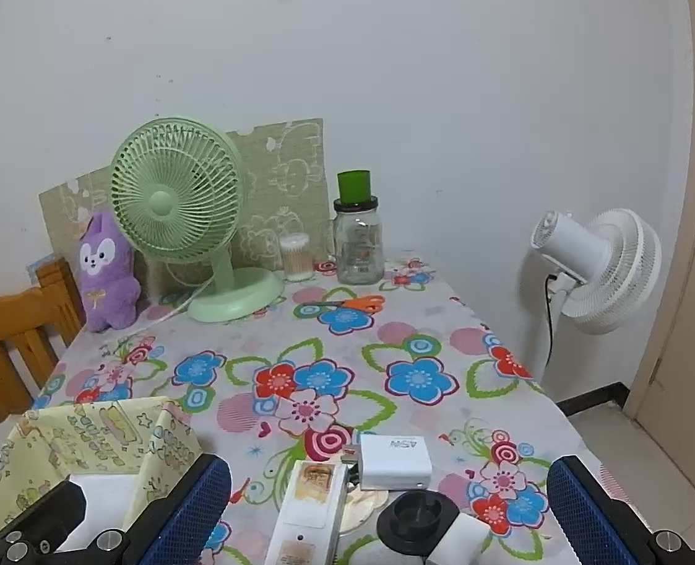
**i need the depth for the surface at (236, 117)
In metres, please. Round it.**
0.63 metres.

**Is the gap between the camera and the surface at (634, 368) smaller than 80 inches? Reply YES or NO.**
YES.

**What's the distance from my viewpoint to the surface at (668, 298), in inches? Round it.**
36 inches.

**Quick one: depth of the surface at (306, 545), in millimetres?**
214 millimetres.

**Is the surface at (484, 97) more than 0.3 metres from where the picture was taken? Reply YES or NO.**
YES.

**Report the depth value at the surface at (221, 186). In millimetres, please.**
471 millimetres.

